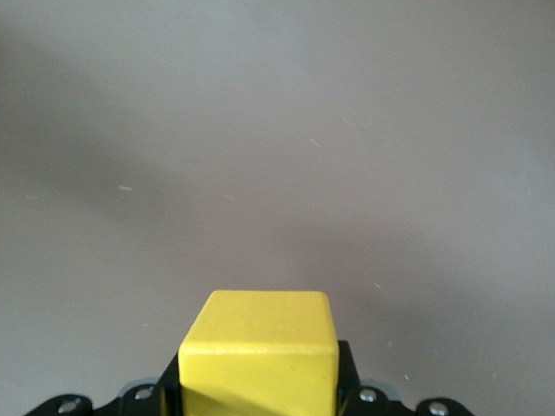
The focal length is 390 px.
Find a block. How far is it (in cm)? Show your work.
Position in the image: (259, 349)
Endpoints: (180, 375), (337, 375)
Apparent size = 337 - 180 = 157 px
Actual size ≈ 4.9 cm
Distance from the camera = focal length × actual size / apparent size = 390 × 4.9 / 157 = 12.2 cm
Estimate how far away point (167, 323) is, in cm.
41.1
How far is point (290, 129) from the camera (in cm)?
35.7
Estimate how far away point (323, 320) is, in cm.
13.7
